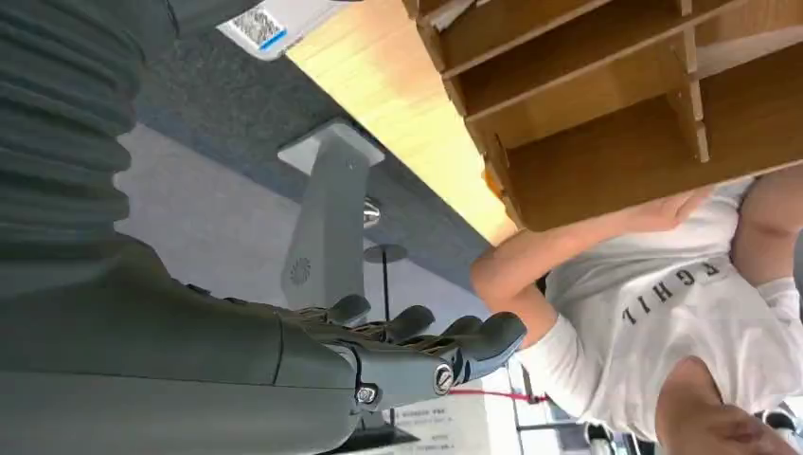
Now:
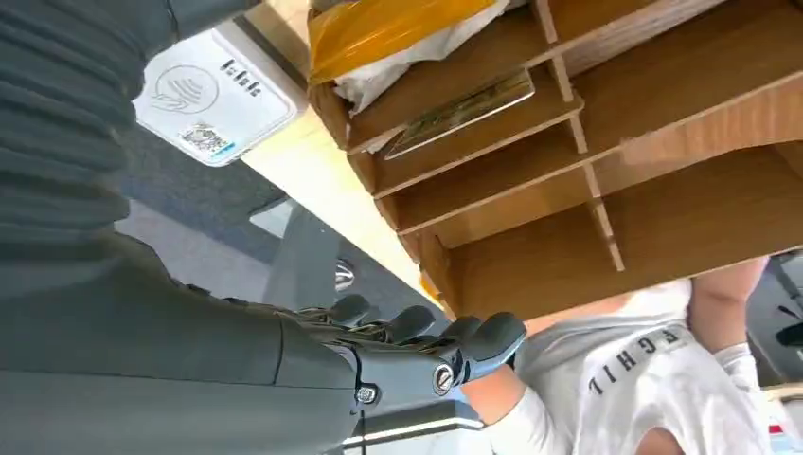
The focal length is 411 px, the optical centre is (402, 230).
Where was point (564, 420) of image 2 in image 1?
[596, 346]
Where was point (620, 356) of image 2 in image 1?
[656, 288]
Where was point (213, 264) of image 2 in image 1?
[243, 202]
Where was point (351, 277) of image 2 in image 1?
[378, 215]
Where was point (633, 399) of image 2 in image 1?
[668, 328]
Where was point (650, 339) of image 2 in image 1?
[689, 271]
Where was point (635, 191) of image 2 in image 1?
[725, 77]
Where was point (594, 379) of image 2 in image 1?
[627, 309]
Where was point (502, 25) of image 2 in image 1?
out of view
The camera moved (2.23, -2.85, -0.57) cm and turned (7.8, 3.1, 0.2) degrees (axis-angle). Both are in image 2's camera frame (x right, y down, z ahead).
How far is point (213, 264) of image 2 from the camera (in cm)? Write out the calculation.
Same point in image 1: (243, 202)
Lens distortion: small
Corrected for the turn = (243, 202) rotated by (-7.8, -3.1, -0.2) degrees = (217, 259)
Disparity in y = 259 - 264 = -5 px, too small to triangulate
Depth: about 190.2 cm
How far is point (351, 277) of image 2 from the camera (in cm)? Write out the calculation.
Same point in image 1: (378, 215)
Lens distortion: small
Corrected for the turn = (378, 215) rotated by (-7.8, -3.1, -0.2) degrees = (355, 271)
Disparity in y = 271 - 277 = -6 px, too small to triangulate
Depth: about 213.8 cm
